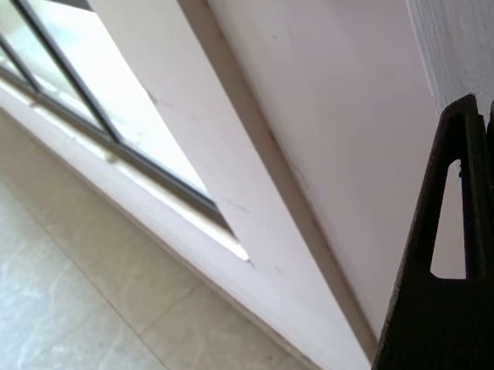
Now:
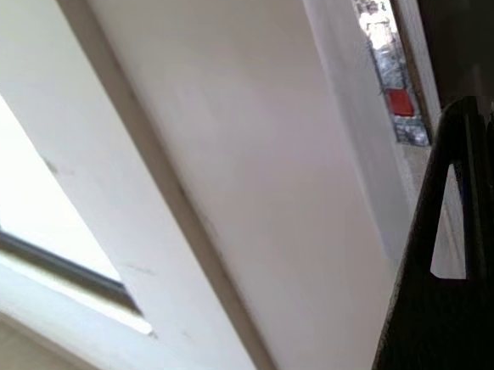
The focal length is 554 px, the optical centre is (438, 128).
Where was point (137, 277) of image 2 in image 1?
[233, 212]
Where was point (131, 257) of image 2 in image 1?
[227, 193]
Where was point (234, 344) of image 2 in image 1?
[324, 291]
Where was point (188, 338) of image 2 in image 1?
[282, 273]
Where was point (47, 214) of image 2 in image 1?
[157, 134]
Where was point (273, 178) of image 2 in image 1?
[366, 141]
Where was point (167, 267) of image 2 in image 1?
[260, 209]
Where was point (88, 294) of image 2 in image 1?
[195, 213]
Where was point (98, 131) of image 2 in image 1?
[190, 69]
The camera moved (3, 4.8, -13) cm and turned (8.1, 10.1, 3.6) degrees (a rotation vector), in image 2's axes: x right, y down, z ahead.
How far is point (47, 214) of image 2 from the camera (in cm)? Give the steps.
In image 1: (157, 134)
Lens distortion: too large to triangulate
Estimated depth ≈ 151.0 cm
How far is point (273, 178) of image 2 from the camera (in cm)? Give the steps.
In image 1: (366, 141)
Lens distortion: small
With the camera's turn undone = (366, 141) rotated by (-8.1, -10.1, -3.6) degrees = (265, 230)
Disparity in y = 230 − 178 = 52 px
Pixels from centre = 230 − 128 = 102 px
Depth = (focal length × move down − pixels from centre × move ahead) ÷ disparity = (554 × 4.8 − 102 × (-13)) ÷ 52 = (2659.2 − (-1326)) ÷ 52 = 3985.2 ÷ 52 = 76.6 cm
